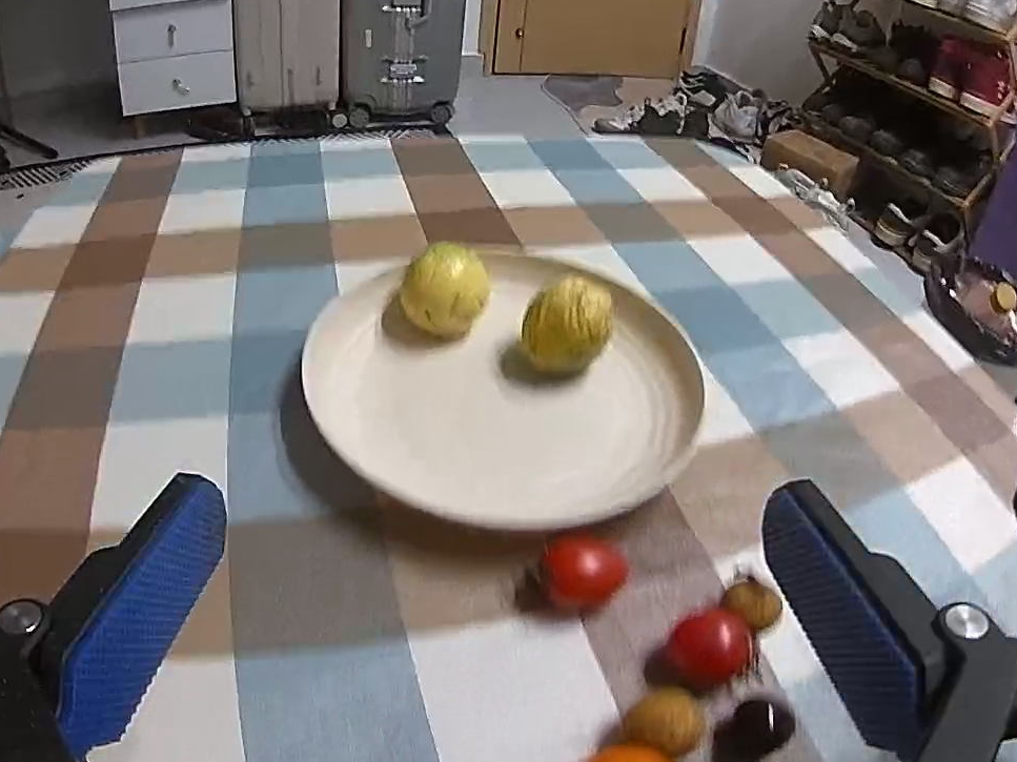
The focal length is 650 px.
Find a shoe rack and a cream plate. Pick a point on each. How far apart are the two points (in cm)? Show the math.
Shoe rack: at (926, 45), depth ≈ 152.9 cm
Cream plate: at (510, 455), depth ≈ 33.7 cm
Difference across the image ≈ 154.0 cm
Depth difference = 152.9 - 33.7 = 119.2 cm
Total distance = √(difference across the image² + depth difference²) = √(154.0² + 119.2²) = 194.7 cm
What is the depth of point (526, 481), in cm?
32.2
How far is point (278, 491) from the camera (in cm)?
30.4
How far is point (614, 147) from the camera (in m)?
0.728
